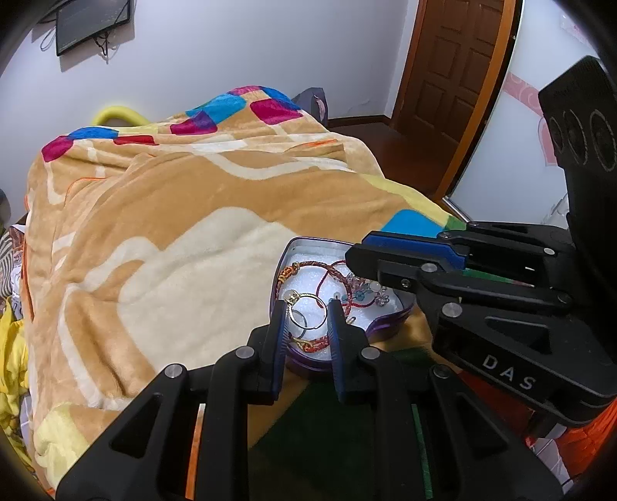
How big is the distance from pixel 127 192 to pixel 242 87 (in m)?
0.526

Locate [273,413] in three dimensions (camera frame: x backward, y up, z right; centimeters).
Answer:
(-11.8, -10.1, -2.2)

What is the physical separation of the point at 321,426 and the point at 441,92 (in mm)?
1951

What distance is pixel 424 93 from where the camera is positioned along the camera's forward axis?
1.387 meters

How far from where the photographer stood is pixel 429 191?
1299 millimetres

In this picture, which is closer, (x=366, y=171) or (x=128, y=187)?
(x=128, y=187)

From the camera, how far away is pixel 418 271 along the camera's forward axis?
0.294ft

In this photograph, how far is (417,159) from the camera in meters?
1.532

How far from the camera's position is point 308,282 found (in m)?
0.164

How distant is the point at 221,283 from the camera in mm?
179

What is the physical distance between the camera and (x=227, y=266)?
18.9 cm

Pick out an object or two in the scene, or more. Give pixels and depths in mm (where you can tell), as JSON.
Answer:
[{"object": "gold ring", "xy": [308, 308]}, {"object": "purple heart-shaped tin", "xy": [390, 321], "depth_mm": 137}, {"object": "tan blanket", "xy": [173, 239], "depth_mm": 189}, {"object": "mirror panel", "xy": [513, 153]}, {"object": "wooden door", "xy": [447, 65]}]

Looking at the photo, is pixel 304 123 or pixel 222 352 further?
pixel 304 123

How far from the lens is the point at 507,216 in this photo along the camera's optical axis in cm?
80.3

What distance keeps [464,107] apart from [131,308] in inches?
74.67

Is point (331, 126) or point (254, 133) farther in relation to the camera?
point (331, 126)

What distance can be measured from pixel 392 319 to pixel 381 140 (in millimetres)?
1816

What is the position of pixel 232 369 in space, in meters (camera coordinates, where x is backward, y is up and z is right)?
(-0.068, -0.040, -0.025)
